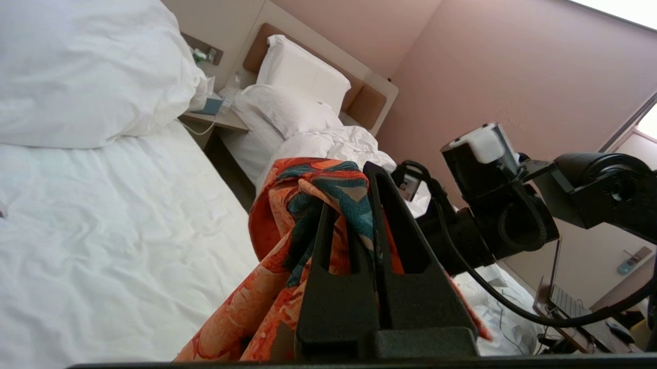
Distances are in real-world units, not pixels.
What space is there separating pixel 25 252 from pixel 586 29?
2.958 m

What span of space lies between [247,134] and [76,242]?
1.264 m

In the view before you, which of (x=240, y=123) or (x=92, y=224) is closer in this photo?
(x=92, y=224)

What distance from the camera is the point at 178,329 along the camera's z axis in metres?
0.548

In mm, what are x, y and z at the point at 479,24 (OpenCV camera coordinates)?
(1161, -1249, 2522)

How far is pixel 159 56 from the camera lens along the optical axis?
0.953 m

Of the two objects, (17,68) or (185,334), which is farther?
(17,68)

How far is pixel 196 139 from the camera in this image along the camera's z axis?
5.344ft

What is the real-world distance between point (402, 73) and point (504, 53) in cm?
79.6

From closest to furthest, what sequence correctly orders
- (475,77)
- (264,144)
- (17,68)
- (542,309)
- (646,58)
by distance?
(17,68) < (542,309) < (264,144) < (646,58) < (475,77)

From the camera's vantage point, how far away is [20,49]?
651mm

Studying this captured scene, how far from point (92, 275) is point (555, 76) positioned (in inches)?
108.61

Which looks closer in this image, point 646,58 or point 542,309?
point 542,309

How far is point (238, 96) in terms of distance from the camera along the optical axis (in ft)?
5.881

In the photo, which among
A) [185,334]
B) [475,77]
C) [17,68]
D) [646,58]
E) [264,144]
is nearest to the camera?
[185,334]

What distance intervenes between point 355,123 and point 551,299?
194.6 cm

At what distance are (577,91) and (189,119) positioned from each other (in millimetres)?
2426

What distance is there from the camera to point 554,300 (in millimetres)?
1212

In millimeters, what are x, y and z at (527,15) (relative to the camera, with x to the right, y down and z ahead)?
(1425, -1229, 2342)

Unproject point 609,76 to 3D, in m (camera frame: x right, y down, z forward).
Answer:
(1.805, -0.712, 2.102)

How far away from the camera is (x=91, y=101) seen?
0.760 m

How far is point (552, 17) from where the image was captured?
226.2 centimetres

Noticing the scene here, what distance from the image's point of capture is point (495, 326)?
3.984ft
